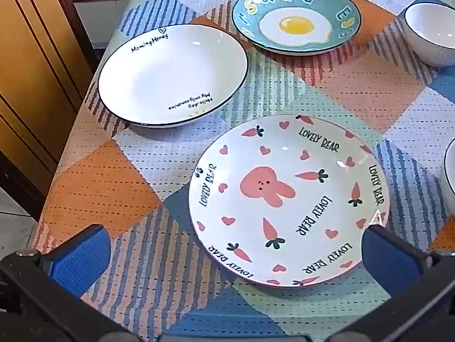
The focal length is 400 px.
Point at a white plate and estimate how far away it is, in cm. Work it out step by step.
Position in the image: (284, 194)
Opposite edges: (189, 200), (388, 200)
Span in the image = 388 - 189 = 199 px
Physical span ≈ 19.9 cm
Depth = focal length · physical span / span in the image = 400 · 19.9 / 199 = 40.0 cm
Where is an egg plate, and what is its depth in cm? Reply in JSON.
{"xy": [295, 18], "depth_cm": 61.4}
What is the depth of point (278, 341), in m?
0.06
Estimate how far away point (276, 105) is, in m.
0.50
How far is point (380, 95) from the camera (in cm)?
49.9
